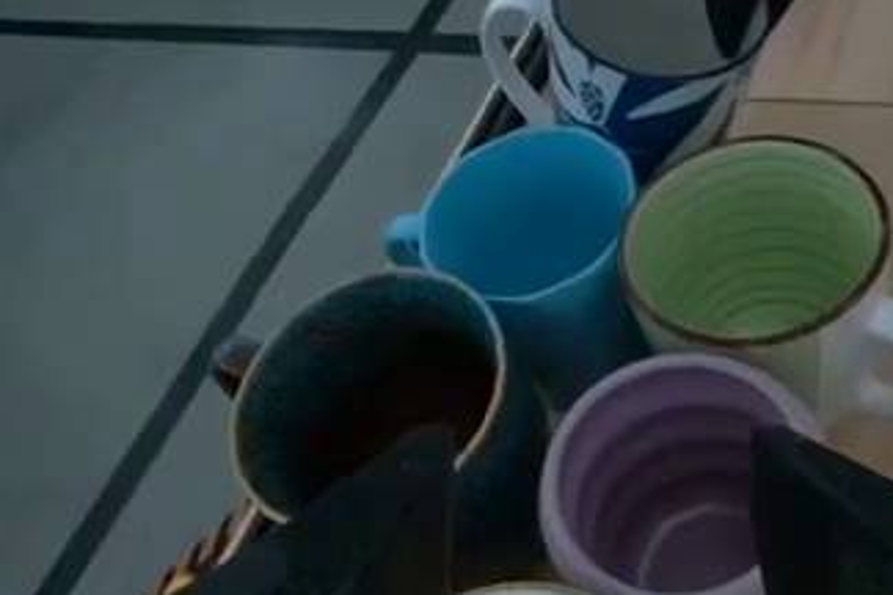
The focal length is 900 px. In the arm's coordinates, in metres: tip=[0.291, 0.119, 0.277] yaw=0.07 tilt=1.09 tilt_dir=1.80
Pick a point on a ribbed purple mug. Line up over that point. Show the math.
Ribbed purple mug: pixel (649, 533)
Going straight down, the gripper lands: below the picture
Offset right in the picture ≈ -0.029 m
Offset up in the picture ≈ 0.093 m
Picture right, in the arm's axes = (cos(yaw), sin(yaw)) = (cos(0.07), sin(0.07)) = (0.998, 0.070)
Picture up, in the arm's axes = (-sin(yaw), cos(yaw)) = (-0.070, 0.998)
Move = offset right × picture right + offset up × picture up = -0.029 × (0.998, 0.070) + 0.093 × (-0.070, 0.998) = (-0.035, 0.091) m
Target = tip + move = (0.291, 0.119) + (-0.035, 0.091) = (0.256, 0.210) m
Length of the move = √((-0.035)² + 0.091²) = 0.097 m
Lined up already (within 0.02 m)? 0.097 ≥ 0.02, so no
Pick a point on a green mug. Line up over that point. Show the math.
Green mug: pixel (759, 227)
Going straight down, the gripper lands: below the picture
Offset right in the picture ≈ 0.031 m
Offset up in the picture ≈ 0.179 m
Picture right, in the arm's axes = (cos(yaw), sin(yaw)) = (cos(0.07), sin(0.07)) = (0.998, 0.070)
Picture up, in the arm's axes = (-sin(yaw), cos(yaw)) = (-0.070, 0.998)
Move = offset right × picture right + offset up × picture up = 0.031 × (0.998, 0.070) + 0.179 × (-0.070, 0.998) = (0.018, 0.181) m
Target = tip + move = (0.291, 0.119) + (0.018, 0.181) = (0.309, 0.300) m
Length of the move = √(0.018² + 0.181²) = 0.182 m
Lined up already (within 0.02 m)? 0.182 ≥ 0.02, so no
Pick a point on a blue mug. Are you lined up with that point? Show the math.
Blue mug: pixel (649, 67)
Going straight down, the gripper lands: below the picture
Offset right in the picture ≈ 0.003 m
Offset up in the picture ≈ 0.230 m
Picture right, in the arm's axes = (cos(yaw), sin(yaw)) = (cos(0.07), sin(0.07)) = (0.998, 0.070)
Picture up, in the arm's axes = (-sin(yaw), cos(yaw)) = (-0.070, 0.998)
Move = offset right × picture right + offset up × picture up = 0.003 × (0.998, 0.070) + 0.230 × (-0.070, 0.998) = (-0.013, 0.230) m
Target = tip + move = (0.291, 0.119) + (-0.013, 0.230) = (0.278, 0.349) m
Length of the move = √((-0.013)² + 0.230²) = 0.230 m
Lined up (within 0.02 m)? 0.230 ≥ 0.02, so no
